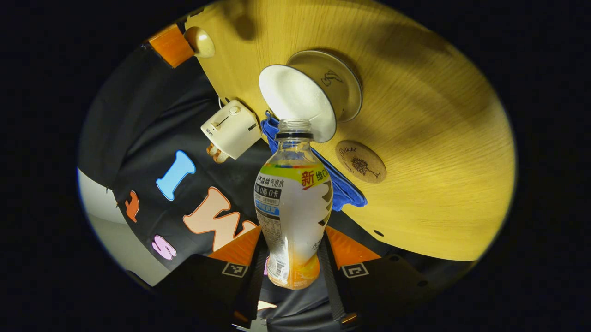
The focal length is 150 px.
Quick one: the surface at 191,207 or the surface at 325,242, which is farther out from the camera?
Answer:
surface at 191,207
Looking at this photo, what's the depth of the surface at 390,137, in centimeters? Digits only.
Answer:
13.0
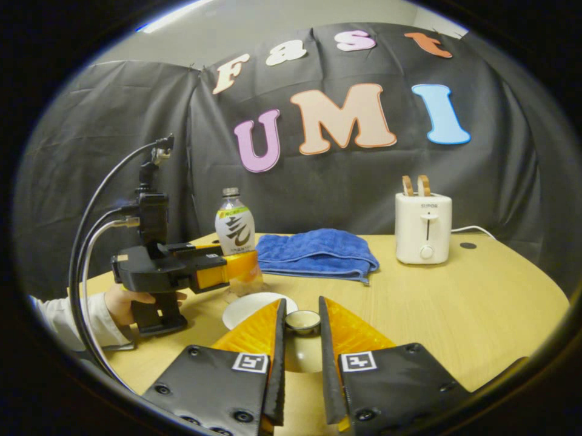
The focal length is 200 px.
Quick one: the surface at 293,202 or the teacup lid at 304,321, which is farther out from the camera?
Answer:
surface at 293,202
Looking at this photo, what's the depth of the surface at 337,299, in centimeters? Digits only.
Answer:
30.0
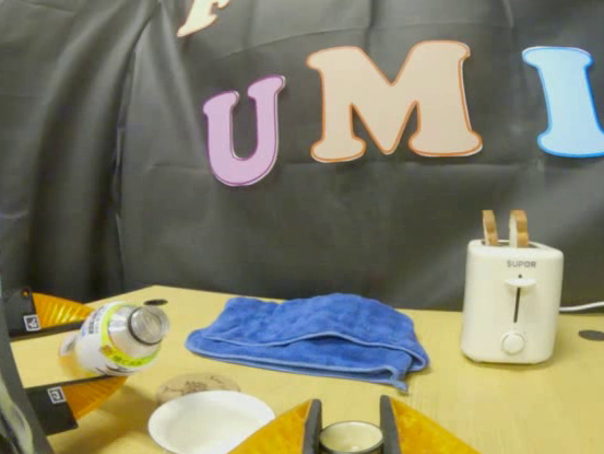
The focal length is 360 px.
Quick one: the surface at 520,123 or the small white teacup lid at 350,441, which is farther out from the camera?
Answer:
surface at 520,123
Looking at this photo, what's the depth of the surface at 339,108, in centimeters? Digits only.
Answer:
77.5
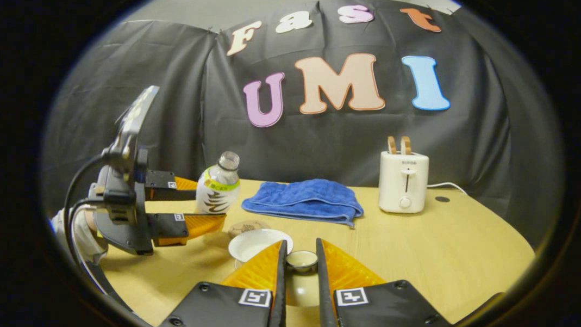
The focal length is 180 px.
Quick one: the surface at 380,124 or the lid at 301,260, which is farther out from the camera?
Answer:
surface at 380,124
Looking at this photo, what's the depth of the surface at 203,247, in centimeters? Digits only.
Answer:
28.4
